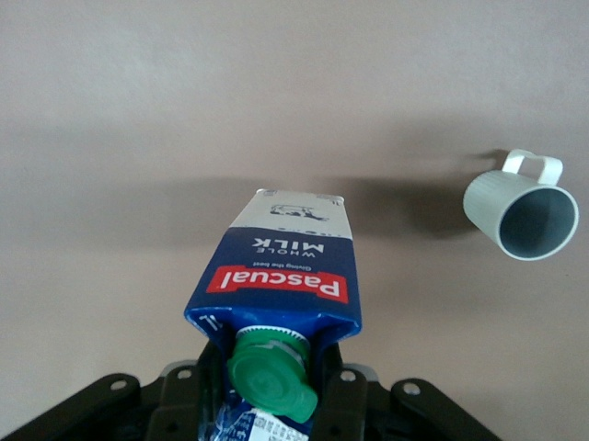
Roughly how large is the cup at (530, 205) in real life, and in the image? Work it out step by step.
True size ≈ 10.9 cm
Edge pixels: (495, 170), (567, 242)
Apparent size = sqrt((567 - 495)^2 + (242 - 170)^2) = 102 px
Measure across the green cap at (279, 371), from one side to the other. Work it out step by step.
True size ≈ 2.7 cm
Edge pixels: (233, 356), (307, 380)
Apparent size = sqrt((307 - 233)^2 + (380 - 356)^2) = 78 px
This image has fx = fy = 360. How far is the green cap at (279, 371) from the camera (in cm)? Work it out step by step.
Distance from the camera = focal length * true size / apparent size = 360 * 2.7 / 78 = 12.5 cm
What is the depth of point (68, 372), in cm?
58.5
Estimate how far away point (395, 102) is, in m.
0.42
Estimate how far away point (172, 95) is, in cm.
42.8
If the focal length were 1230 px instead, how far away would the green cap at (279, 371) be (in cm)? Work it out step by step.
Distance from the camera = focal length * true size / apparent size = 1230 * 2.7 / 78 = 42.6 cm
